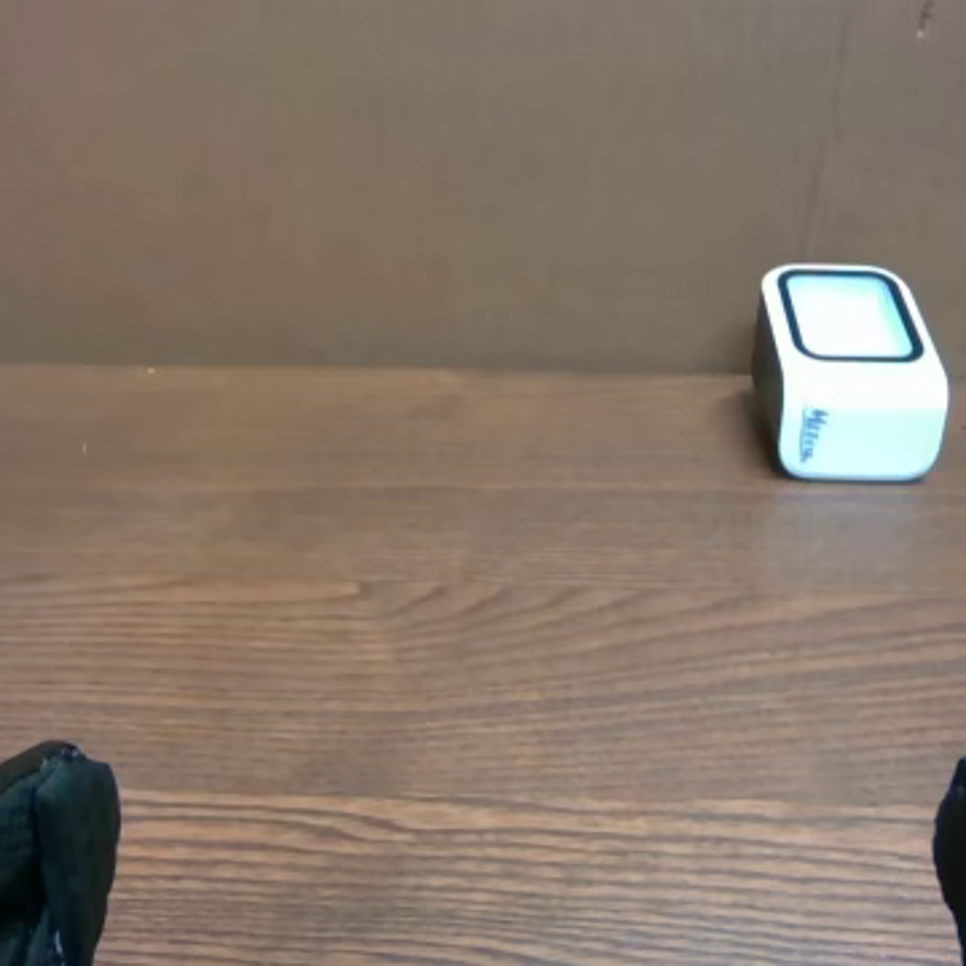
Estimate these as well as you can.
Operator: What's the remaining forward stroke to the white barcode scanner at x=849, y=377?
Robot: Approximately 379 millimetres.
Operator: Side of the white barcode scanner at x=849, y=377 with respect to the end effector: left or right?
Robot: Right.
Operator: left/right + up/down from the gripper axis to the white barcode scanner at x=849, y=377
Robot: Right 181 millimetres; down 82 millimetres.
